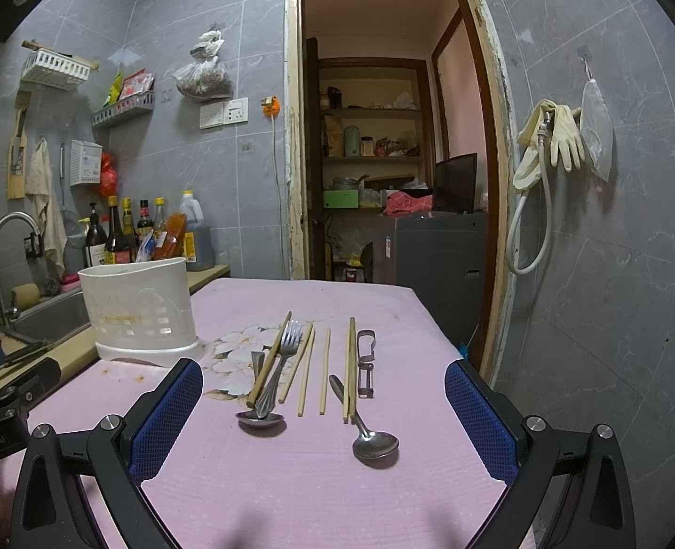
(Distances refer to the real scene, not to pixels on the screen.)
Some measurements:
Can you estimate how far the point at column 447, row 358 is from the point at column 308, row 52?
78.2in
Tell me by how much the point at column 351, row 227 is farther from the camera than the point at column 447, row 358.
69.3in
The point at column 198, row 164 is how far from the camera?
32.4in
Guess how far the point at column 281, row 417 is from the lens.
9.2in
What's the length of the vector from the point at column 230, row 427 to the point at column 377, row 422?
5.1in
